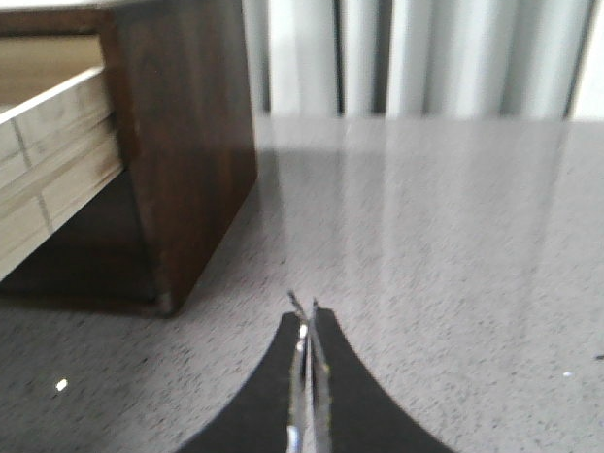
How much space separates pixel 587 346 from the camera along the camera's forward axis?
304mm

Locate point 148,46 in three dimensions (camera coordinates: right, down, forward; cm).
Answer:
(-9.2, -10.8, 28.6)

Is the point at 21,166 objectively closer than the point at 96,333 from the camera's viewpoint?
Yes

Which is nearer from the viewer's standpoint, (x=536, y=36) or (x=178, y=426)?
(x=178, y=426)

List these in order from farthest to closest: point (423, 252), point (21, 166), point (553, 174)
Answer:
point (553, 174) → point (423, 252) → point (21, 166)

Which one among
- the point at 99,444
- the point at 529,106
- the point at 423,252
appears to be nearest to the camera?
the point at 99,444

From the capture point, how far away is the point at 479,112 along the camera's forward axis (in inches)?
28.13

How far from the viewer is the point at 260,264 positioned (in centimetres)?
40.5

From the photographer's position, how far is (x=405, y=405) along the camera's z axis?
0.273 m

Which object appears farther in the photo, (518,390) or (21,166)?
(518,390)

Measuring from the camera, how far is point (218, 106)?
1.365 ft

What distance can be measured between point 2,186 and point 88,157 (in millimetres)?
62

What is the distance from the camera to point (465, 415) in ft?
0.872

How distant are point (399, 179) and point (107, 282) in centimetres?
33.4

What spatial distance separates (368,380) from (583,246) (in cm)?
39.0

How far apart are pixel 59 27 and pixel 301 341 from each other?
0.249 m

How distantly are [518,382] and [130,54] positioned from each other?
0.960ft

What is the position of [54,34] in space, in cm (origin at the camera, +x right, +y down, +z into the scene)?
(-14.2, -11.1, 27.5)

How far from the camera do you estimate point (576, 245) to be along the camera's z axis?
404 mm

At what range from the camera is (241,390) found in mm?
81

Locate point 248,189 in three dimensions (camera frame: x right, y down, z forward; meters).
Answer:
(-0.060, -0.041, 0.529)

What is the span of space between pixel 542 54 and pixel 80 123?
2.093 ft

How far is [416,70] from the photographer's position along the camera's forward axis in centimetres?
70.8
